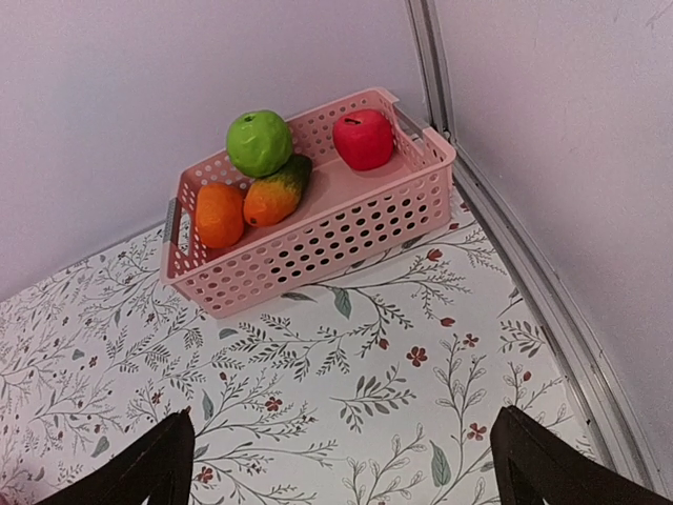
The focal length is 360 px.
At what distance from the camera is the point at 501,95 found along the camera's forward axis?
31.9 centimetres

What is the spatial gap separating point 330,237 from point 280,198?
109 millimetres

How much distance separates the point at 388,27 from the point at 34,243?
72.6 cm

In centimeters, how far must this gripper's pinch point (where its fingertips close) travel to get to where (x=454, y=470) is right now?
17.4

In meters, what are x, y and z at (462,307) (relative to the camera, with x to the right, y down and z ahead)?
(0.107, 0.049, 0.293)

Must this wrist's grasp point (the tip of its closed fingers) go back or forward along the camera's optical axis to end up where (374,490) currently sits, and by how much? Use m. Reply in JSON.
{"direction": "forward", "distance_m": 0.122}

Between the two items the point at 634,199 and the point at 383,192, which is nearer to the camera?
the point at 634,199

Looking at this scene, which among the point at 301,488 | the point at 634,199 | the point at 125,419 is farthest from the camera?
the point at 125,419

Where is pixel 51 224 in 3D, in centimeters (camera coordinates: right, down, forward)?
(-52.5, -4.8, 51.0)

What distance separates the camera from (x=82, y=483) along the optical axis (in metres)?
0.052

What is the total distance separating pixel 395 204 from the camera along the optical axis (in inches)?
12.23

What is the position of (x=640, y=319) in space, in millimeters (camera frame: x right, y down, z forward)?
(225, 51, 197)

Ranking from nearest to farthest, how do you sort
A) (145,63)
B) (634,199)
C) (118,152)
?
(634,199), (145,63), (118,152)

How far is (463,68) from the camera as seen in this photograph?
14.97 inches

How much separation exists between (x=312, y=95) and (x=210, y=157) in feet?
0.534

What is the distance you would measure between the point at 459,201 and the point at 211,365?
30.8 centimetres

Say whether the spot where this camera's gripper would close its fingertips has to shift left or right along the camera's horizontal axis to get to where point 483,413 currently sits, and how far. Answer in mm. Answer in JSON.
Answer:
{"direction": "right", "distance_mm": 105}

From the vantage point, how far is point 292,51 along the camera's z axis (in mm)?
415

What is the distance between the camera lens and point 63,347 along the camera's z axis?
410 mm

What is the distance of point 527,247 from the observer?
334 mm

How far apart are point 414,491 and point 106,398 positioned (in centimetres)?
34.5

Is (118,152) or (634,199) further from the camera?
(118,152)

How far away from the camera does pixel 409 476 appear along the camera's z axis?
21.6cm

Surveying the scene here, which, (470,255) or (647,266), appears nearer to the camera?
(647,266)

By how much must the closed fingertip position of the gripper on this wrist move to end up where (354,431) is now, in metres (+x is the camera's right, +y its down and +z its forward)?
(0.012, 0.086, 0.157)

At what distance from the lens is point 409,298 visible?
0.316 metres

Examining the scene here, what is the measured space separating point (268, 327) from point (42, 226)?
1.713 feet
